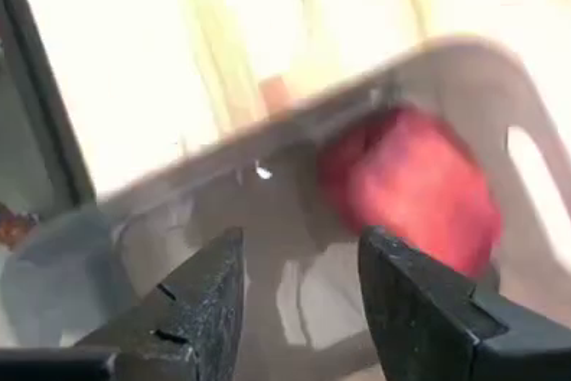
1. how far in front of the tool tip is the grey tray located at x=267, y=248, along the approach
Tell me briefly.
Something like 11.4 cm.
2. How far to the left or right of where the gripper is pointing is the grey tray located at x=267, y=248? Tell me briefly.
Maybe 1.0 cm to the left.
